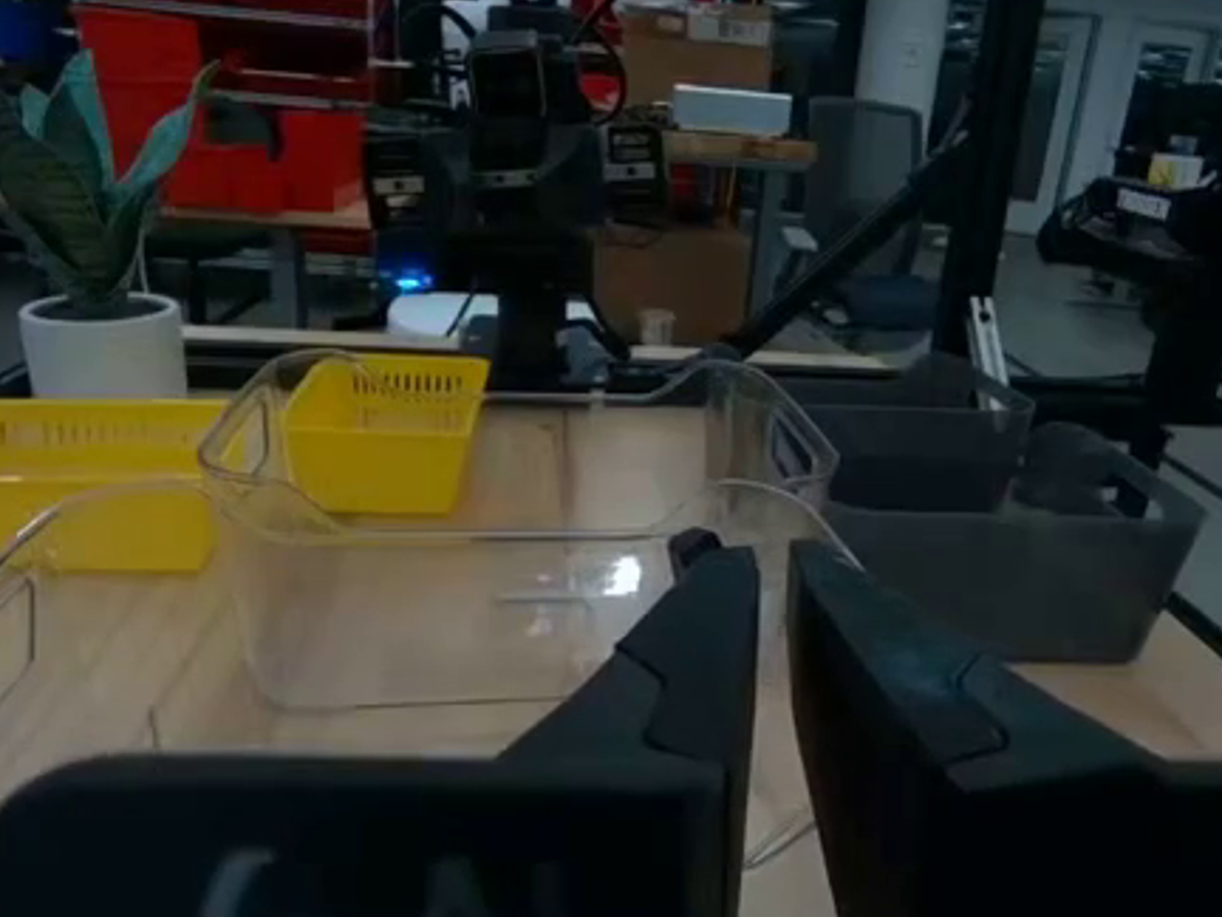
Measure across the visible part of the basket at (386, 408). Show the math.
Physical span ≈ 10.4 cm
Opposite edges: (287, 435), (470, 435)
Span in the image = 470 - 287 = 183 px
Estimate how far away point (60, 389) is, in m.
0.628
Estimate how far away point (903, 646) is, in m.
0.077
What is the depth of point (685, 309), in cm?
278.6
